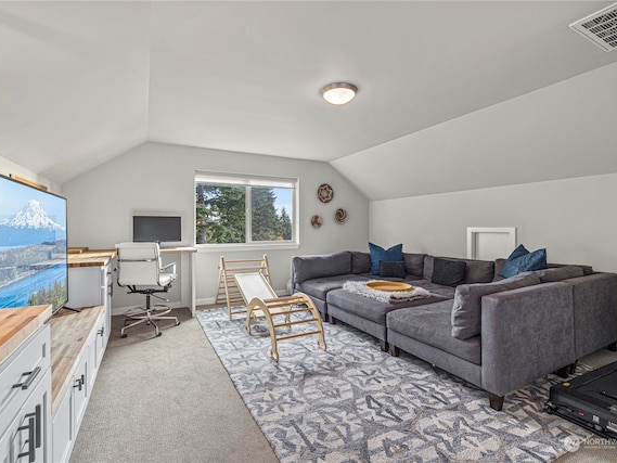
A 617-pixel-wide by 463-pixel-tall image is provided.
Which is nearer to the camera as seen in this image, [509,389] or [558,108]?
[509,389]

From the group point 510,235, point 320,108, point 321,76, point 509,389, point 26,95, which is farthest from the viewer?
point 510,235

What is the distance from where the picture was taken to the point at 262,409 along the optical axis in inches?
86.3

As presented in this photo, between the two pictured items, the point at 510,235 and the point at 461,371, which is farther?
the point at 510,235

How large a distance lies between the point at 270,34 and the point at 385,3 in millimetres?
731

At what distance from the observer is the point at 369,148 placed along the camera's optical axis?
508 centimetres

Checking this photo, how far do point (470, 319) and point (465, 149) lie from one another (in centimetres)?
258

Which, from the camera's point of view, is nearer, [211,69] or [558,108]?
[211,69]

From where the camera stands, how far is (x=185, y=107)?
3333 mm

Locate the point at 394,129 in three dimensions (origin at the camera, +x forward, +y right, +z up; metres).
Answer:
(4.17, 1.09, 1.31)

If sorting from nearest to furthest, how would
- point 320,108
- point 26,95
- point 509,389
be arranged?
point 26,95
point 509,389
point 320,108

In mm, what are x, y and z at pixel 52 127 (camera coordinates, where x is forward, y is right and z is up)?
(2378, -1951, 793)

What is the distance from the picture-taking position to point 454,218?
16.5 feet

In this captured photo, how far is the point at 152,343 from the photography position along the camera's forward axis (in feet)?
11.2

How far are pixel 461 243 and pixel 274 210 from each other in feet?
10.2

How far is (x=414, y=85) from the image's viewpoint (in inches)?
113

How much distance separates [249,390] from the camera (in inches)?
95.7

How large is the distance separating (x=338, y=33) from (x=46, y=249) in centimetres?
241

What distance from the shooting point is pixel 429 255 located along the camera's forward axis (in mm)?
5137

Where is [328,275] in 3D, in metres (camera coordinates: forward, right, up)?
(4.87, 0.29, -0.67)

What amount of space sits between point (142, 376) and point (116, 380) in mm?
192

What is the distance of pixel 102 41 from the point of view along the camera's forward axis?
1755 mm

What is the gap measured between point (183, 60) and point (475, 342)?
9.71ft
